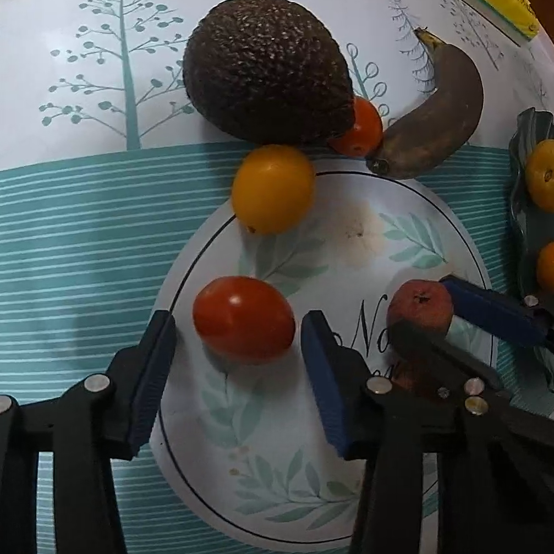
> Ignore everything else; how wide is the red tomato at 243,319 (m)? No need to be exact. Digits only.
0.03
